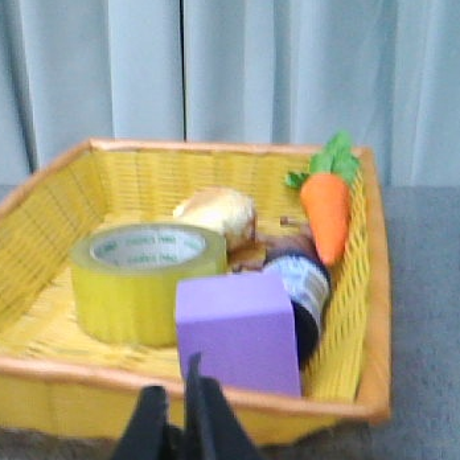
To line up with the purple block, the gripper must shift right.
The sideways correction needed to align the end effector with the tape is 3.8 centimetres left.
To reach the carrot located at (324, 187), the hand has to go right.
